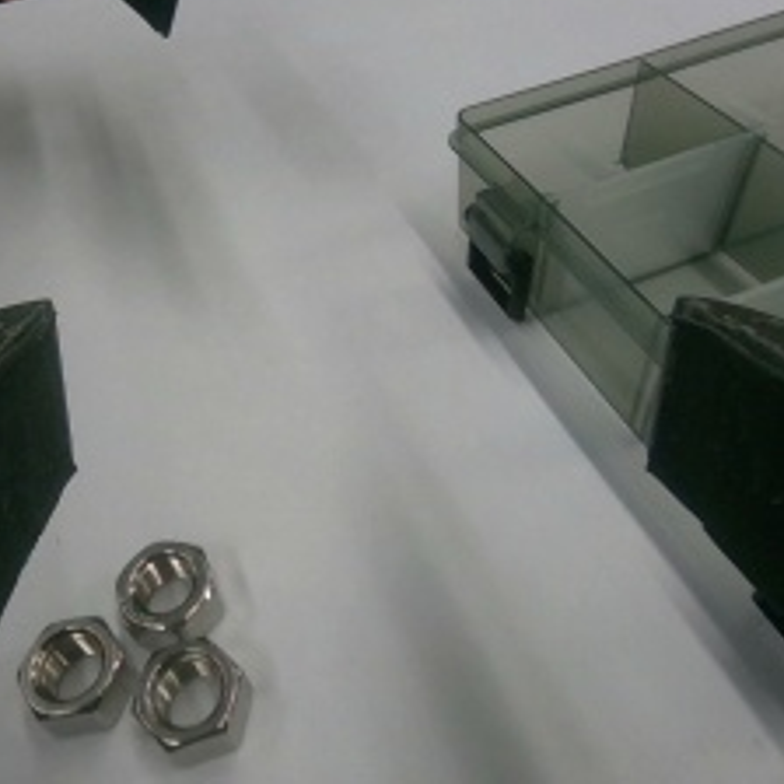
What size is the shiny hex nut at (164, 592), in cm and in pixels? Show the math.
True span: about 2.2 cm
Edges: (149, 546), (180, 639)
Apparent span = sqrt((180 - 149)^2 + (639 - 546)^2) = 98 px
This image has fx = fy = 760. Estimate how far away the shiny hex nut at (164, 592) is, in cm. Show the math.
Distance from the camera = focal length * true span / apparent span = 760 * 2.2 / 98 = 17.1 cm
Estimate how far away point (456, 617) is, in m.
0.166
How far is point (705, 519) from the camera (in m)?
0.092
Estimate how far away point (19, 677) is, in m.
0.159
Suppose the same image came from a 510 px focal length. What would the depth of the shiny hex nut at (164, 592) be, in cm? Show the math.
Distance from the camera = focal length * true span / apparent span = 510 * 2.2 / 98 = 11.4 cm
